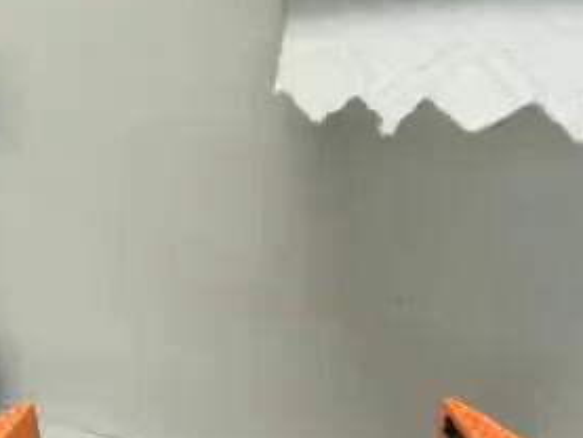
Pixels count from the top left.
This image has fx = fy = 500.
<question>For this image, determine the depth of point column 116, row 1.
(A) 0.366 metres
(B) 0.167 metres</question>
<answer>(A) 0.366 metres</answer>
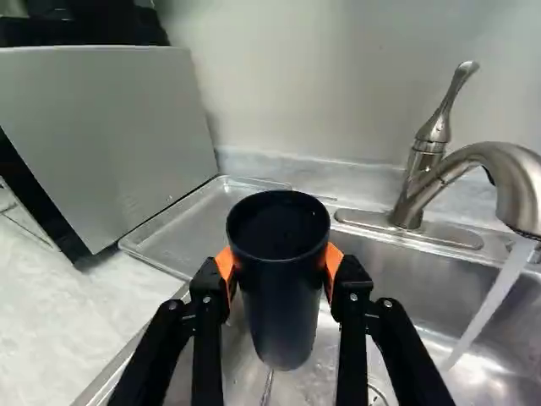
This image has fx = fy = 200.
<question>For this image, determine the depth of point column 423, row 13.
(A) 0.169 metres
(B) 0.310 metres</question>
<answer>(B) 0.310 metres</answer>
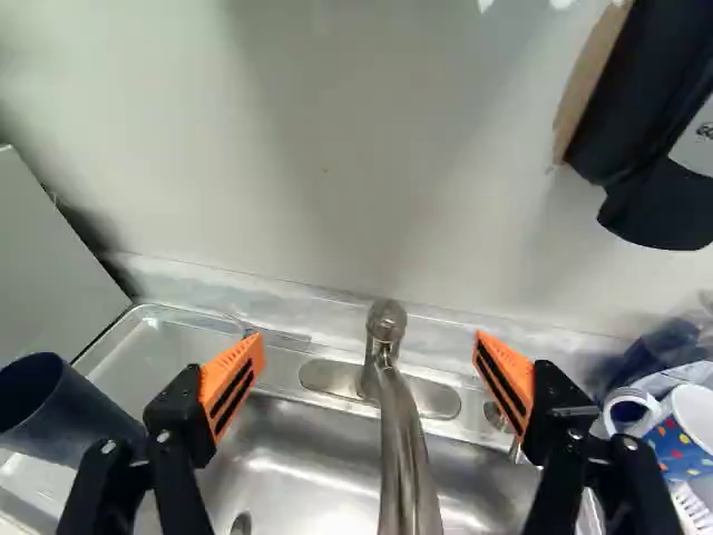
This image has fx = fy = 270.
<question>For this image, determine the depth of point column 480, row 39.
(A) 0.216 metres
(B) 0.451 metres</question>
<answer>(A) 0.216 metres</answer>
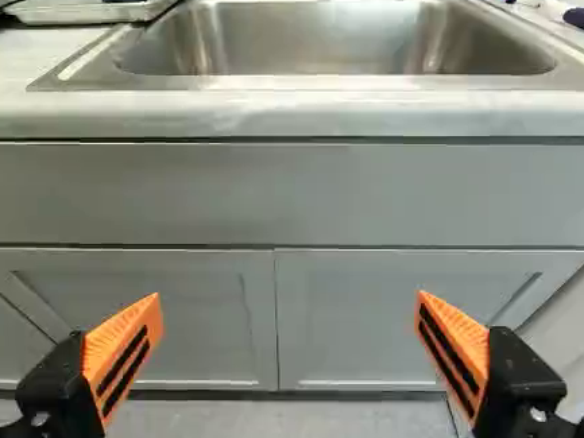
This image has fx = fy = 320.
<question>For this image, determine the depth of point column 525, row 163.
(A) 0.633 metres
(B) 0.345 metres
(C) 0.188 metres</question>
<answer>(B) 0.345 metres</answer>
